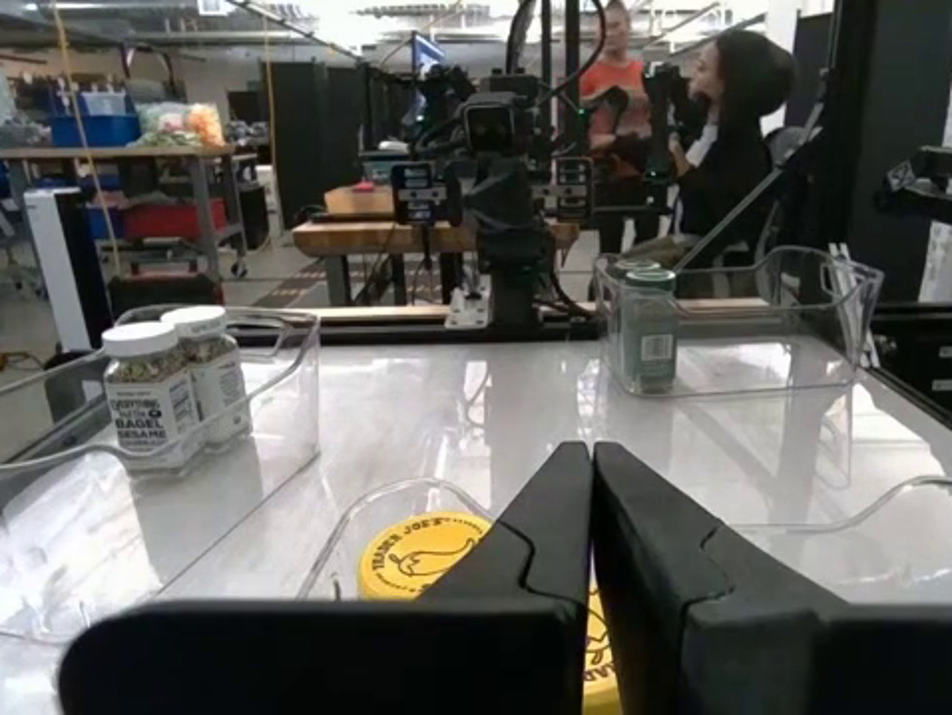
Question: What is the direct line distance between the white-lidded spice jar located at (148, 387) and the lid located at (144, 337)? Reply in plain English.
Answer: Straight-line distance, the white-lidded spice jar located at (148, 387) to the lid located at (144, 337): 3.5 cm.

Question: Longest visible extent of the white-lidded spice jar located at (148, 387)? Reply in plain English.
Answer: Based on the photo, the length of the white-lidded spice jar located at (148, 387) is estimated at 11.1 cm.

